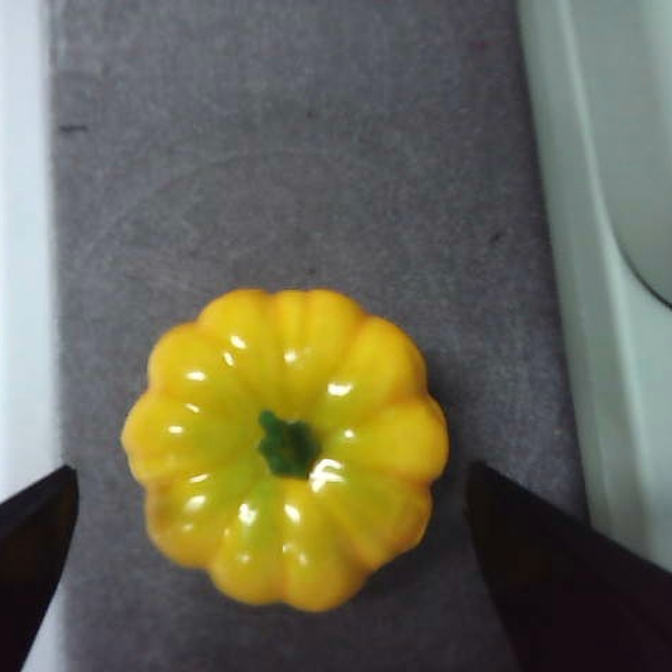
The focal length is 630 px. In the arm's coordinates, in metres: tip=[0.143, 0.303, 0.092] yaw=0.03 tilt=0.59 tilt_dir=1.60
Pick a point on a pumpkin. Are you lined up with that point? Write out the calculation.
Pumpkin: at (287, 445)
Going straight down, the gripper lands at: (276, 485)
Error right in the image ≈ 0.002 m
Error up in the image ≈ 0.008 m
Image right, in the arm's axes = (cos(yaw), sin(yaw)) = (cos(0.03), sin(0.03)) = (1.000, 0.030)
Image up, in the arm's axes = (-sin(yaw), cos(yaw)) = (-0.030, 1.000)
Move = error right × image right + error up × image up = 0.002 × (1.000, 0.030) + 0.008 × (-0.030, 1.000) = (0.002, 0.008) m
Target = tip + move = (0.143, 0.303) + (0.002, 0.008) = (0.145, 0.311) m
Length of the move = √(0.002² + 0.008²) = 0.008 m
Lined up (within 0.02 m)? 0.008 < 0.02, so yes
